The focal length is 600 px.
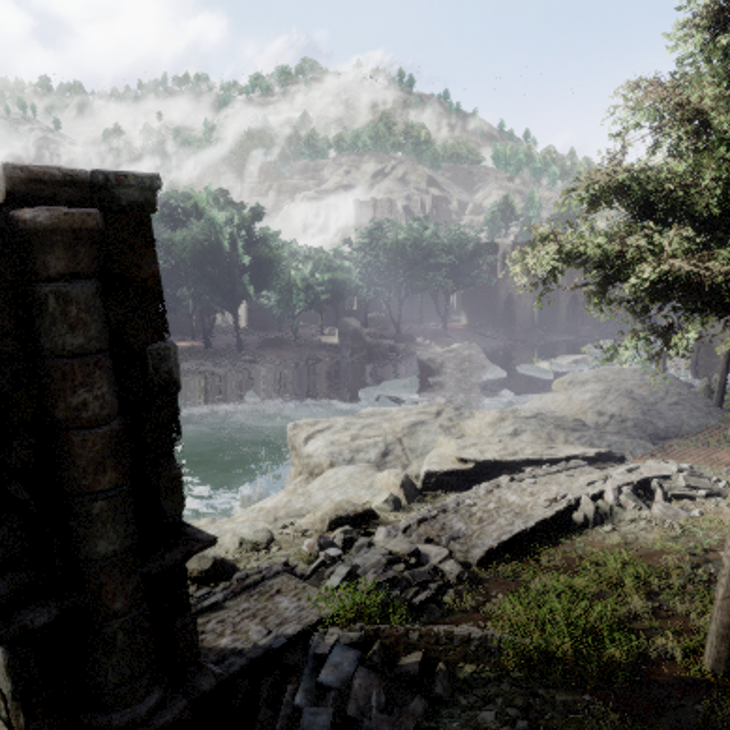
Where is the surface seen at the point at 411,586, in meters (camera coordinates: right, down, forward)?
(0.77, 3.68, 9.71)

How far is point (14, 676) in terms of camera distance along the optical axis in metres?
5.10

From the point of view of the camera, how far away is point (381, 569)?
33.2 feet

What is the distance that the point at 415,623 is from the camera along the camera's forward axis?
860cm

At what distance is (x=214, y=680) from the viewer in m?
6.64

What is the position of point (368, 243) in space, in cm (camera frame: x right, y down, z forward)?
(27, -1197, 6114)

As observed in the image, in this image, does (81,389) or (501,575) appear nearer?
(81,389)

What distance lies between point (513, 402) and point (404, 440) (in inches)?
838

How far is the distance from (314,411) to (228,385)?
665cm

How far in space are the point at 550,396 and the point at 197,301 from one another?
2877 cm

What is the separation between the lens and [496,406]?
41.8 meters

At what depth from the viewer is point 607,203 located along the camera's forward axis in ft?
55.0

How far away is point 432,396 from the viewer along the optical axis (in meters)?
43.0

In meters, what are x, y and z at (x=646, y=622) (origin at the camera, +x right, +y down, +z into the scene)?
(3.89, 3.59, 8.23)

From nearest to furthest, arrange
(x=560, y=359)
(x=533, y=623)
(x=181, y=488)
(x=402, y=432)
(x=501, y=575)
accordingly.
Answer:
(x=181, y=488) → (x=533, y=623) → (x=501, y=575) → (x=402, y=432) → (x=560, y=359)

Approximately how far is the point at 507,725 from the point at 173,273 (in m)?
44.9

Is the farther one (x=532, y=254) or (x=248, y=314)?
(x=248, y=314)

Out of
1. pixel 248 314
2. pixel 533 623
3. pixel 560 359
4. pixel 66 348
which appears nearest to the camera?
pixel 66 348

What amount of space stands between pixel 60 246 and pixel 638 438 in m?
21.8

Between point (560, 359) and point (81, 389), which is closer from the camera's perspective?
point (81, 389)

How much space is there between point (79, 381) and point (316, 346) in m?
50.1

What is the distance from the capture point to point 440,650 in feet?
25.4

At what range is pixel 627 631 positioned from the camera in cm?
816
